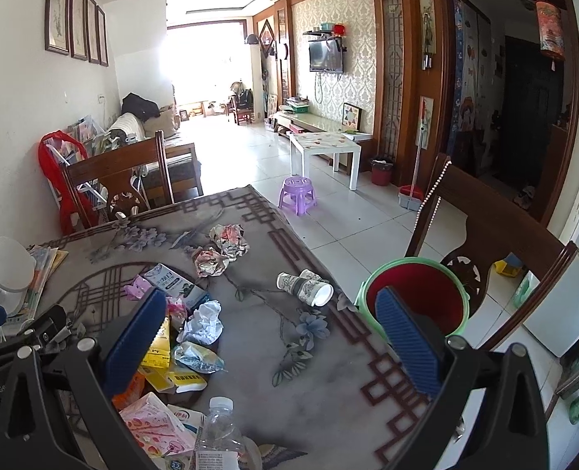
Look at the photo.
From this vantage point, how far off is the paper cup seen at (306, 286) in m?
0.43 metres
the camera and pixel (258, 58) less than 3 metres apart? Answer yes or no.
No
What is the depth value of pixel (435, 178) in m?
0.55 metres
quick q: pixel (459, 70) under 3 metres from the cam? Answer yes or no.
Yes
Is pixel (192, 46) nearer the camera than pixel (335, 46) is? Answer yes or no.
No
